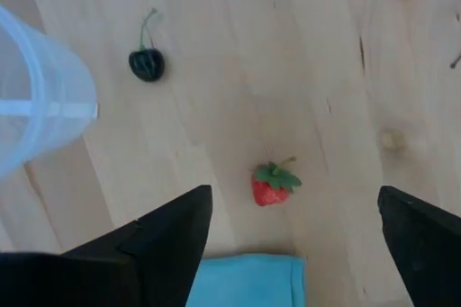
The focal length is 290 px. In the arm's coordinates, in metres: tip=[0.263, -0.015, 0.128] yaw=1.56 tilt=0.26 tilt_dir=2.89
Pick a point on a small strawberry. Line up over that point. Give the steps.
Small strawberry: pixel (274, 182)
Spot straight below the gripper: (272, 156)
Offset right in the image ≈ -0.001 m
Offset up in the image ≈ -0.018 m
Image right, in the arm's axes = (cos(yaw), sin(yaw)) = (cos(1.56), sin(1.56)) = (0.011, 1.000)
Image up, in the arm's axes = (-sin(yaw), cos(yaw)) = (-1.000, 0.011)
Move = offset right × image right + offset up × image up = -0.001 × (0.011, 1.000) + (-0.018) × (-1.000, 0.011) = (0.018, -0.001) m
Target = tip + move = (0.263, -0.015) + (0.018, -0.001) = (0.281, -0.016) m
Length of the move = √(0.018² + (-0.001)²) = 0.018 m
Already lined up (within 0.02 m)? 0.018 < 0.02, so yes
